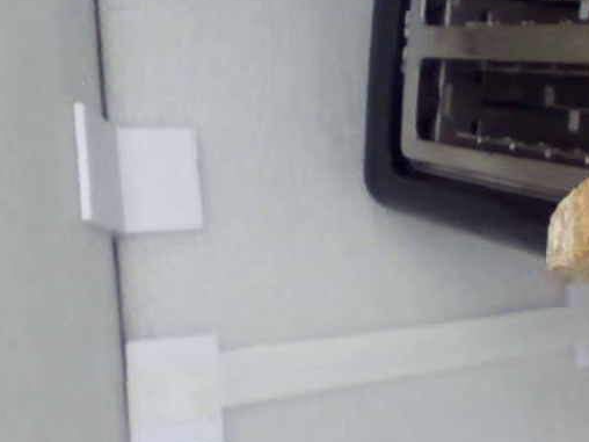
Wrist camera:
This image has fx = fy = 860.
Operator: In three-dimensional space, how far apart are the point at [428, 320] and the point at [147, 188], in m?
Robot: 0.258
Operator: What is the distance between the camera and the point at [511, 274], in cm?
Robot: 76.6
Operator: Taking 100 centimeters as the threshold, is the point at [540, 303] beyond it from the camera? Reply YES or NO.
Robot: NO
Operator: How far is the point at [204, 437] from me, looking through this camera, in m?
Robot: 0.625
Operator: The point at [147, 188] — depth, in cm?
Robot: 63.6
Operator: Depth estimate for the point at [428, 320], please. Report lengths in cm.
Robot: 72.1
